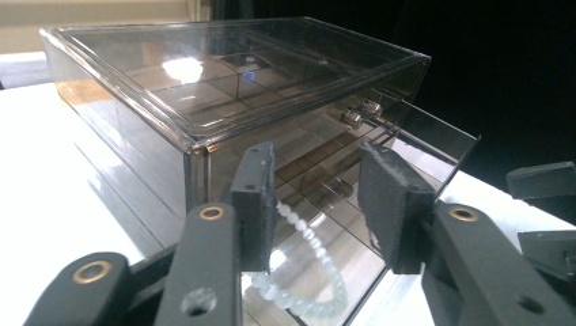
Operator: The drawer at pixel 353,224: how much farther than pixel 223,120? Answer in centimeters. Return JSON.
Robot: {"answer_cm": 11.5}
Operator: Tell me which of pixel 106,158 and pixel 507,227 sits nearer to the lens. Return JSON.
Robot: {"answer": "pixel 106,158"}
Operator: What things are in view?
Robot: Clear plastic drawer box, bead string, gripper fingers, white surface
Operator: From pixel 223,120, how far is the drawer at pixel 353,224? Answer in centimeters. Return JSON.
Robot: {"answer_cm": 15.0}
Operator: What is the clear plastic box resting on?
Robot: The clear plastic box is resting on a white surface.
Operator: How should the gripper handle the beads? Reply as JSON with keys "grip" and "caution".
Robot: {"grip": "pinch the strand gently between the fingers", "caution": "move slowly so the strand does not snag or break"}
